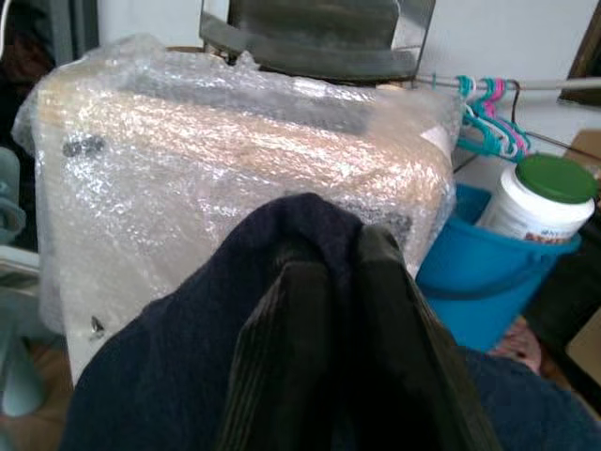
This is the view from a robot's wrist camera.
Straight-line distance, pixel (380, 174) to pixel (254, 89) (centimeters)? -> 16.1
I'd like the distance from the camera to pixel (553, 92). Give it in centimeters. -> 79.3
What depth would a depth sensor at the camera report for pixel (380, 174) (centimeters)? -> 36.6
What's the camera's distance to pixel (161, 99) (centimeters)? -> 39.5
Work out how far pixel (535, 353) is from the camera's viewpoint. Give it in centimeters. -> 77.7
Is the gap between the camera and pixel (254, 89) smaller than 60 cm? -> Yes
